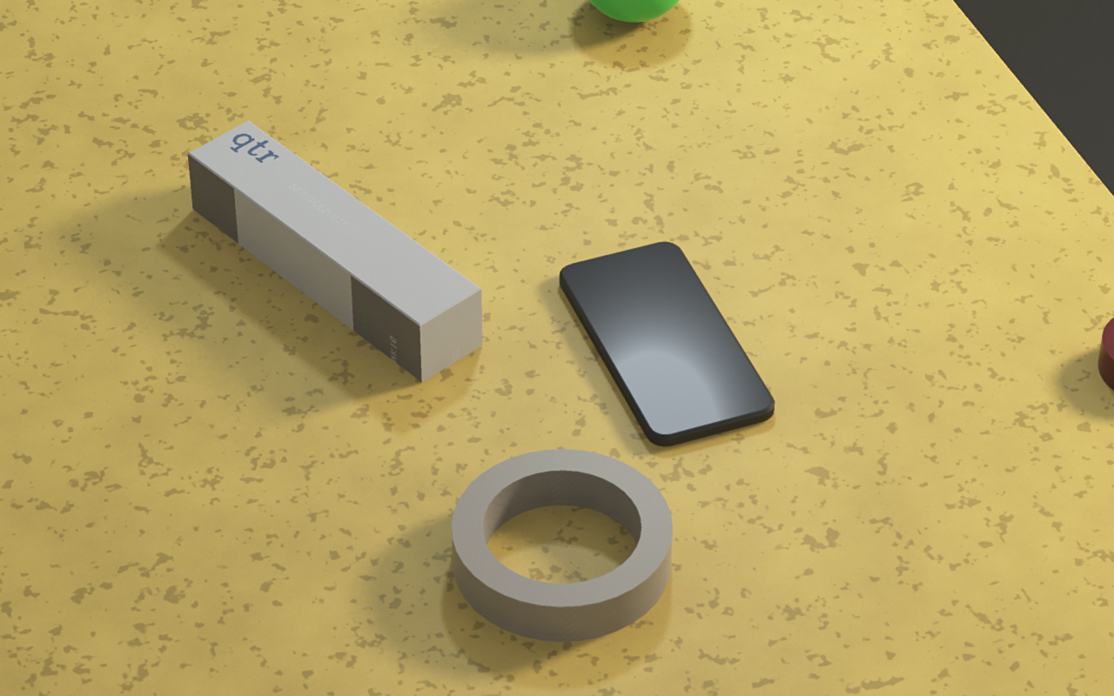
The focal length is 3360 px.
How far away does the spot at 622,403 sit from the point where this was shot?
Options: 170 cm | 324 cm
170 cm
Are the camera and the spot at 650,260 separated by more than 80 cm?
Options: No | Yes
Yes
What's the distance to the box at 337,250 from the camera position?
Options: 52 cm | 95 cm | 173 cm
173 cm
